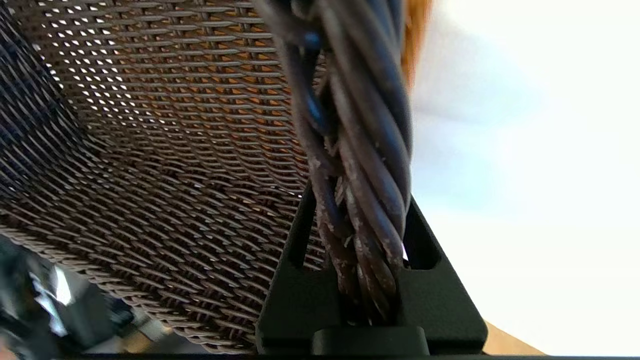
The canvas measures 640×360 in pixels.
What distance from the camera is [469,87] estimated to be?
0.900 ft

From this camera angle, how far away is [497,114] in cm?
27.5

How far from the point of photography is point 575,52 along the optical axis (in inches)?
9.26

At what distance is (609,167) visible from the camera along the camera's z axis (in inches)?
10.13

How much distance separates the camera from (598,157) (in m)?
0.257

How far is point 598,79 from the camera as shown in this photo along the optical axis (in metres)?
0.237
